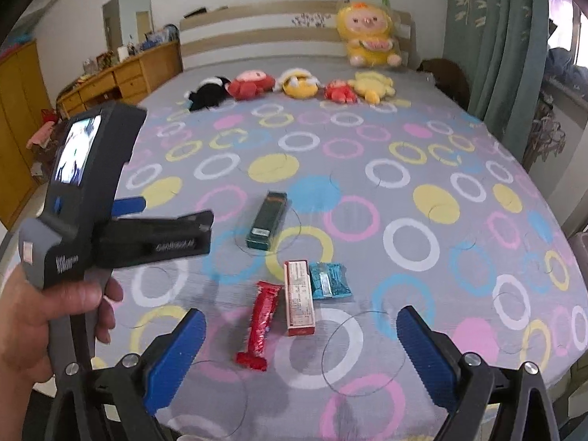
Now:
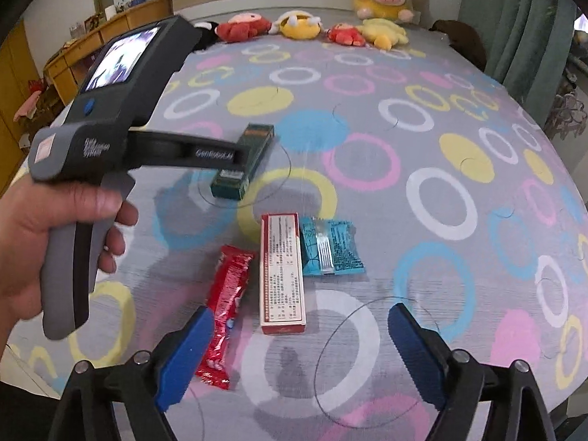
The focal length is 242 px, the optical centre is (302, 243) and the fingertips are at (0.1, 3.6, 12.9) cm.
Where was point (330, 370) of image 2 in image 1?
[331, 357]
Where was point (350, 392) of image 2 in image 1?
[345, 371]
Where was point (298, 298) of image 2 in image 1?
[310, 312]
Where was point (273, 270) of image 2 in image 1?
[294, 295]
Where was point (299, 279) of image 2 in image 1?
[310, 300]
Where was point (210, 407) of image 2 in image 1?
[252, 384]
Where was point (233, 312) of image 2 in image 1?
[269, 322]
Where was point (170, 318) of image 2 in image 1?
[223, 329]
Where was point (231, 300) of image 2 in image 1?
[268, 314]
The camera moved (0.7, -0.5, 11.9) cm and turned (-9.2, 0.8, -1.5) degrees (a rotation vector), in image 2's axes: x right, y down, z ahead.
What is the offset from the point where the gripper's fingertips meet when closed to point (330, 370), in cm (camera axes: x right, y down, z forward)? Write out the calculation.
Same point in image 1: (331, 357)
Lens distortion: large, but it has little effect on this depth
With the camera's turn undone = (331, 357) rotated by (9.2, -0.8, 1.5) degrees = (324, 313)
Parallax in y = 313 - 370 = -57 px
Pixels from centre = 313 - 243 = 70 px
Depth = (focal length × move down - pixels from centre × move ahead) / parallax = (242 × (-0.5) - 70 × 11.9) / (-57) = (-121 - 833) / (-57) = -954 / (-57) = 16.7 cm
Right of the camera ≈ 2.1 cm
Down from the camera ≈ 9.7 cm
Offset = (right, down, depth) - fingertips = (2.1, 9.7, 16.7) - (0.1, 3.6, 12.9) = (2.0, 6.1, 3.8) cm
If I closed now, would that point be between the fingertips? no
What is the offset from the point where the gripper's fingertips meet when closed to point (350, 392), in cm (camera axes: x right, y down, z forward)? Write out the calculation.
Same point in image 1: (345, 371)
Lens distortion: large, but it has little effect on this depth
With the camera's turn undone = (345, 371) rotated by (9.2, -0.8, 1.5) degrees = (336, 326)
Parallax in y = 326 - 392 = -66 px
Pixels from centre = 326 - 243 = 83 px
Depth = (focal length × move down - pixels from centre × move ahead) / parallax = (242 × (-0.5) - 83 × 11.9) / (-66) = (-121 - 987.7) / (-66) = -1108.7 / (-66) = 16.8 cm
Right of the camera ≈ 3.9 cm
Down from the camera ≈ 12.1 cm
Offset = (right, down, depth) - fingertips = (3.9, 12.1, 16.8) - (0.1, 3.6, 12.9) = (3.8, 8.5, 3.9) cm
If I closed now, would that point be between the fingertips? no
